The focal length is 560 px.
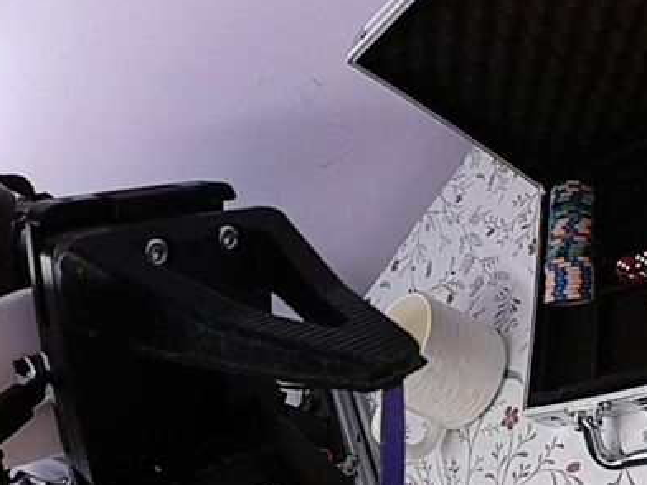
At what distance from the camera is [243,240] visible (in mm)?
142

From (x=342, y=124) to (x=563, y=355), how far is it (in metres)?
0.453

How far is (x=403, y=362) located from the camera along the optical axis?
0.096 meters

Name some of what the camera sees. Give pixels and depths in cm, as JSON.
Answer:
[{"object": "purple disc", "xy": [391, 466], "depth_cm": 8.5}]

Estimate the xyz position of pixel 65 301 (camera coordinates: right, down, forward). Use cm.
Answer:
(-5.8, 1.2, 11.7)

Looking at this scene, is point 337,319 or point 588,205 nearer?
point 337,319

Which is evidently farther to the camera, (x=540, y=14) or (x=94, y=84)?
(x=94, y=84)

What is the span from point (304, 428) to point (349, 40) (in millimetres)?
474

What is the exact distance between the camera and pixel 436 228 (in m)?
0.671

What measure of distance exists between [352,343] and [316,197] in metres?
0.664

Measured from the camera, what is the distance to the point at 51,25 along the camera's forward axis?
0.621 meters

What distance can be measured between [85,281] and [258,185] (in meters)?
0.635

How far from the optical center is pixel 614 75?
0.360 metres

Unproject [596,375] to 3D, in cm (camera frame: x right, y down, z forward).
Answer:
(17.7, 8.6, 32.9)

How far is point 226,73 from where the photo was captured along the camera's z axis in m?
0.681

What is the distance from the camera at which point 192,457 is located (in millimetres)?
151

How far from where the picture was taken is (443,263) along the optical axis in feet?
2.032

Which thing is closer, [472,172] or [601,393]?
[601,393]
